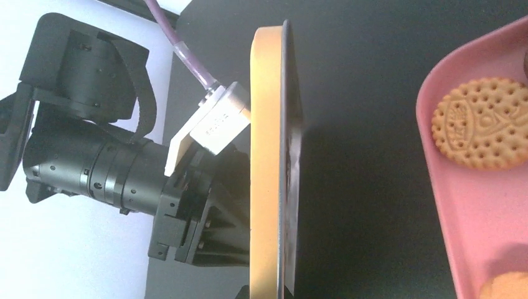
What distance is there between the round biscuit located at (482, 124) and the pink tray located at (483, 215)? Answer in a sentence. The round biscuit located at (482, 124) and the pink tray located at (483, 215) are 0.048 m apart.
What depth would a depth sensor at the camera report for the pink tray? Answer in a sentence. Measured from the camera, the pink tray is 0.139 m away.
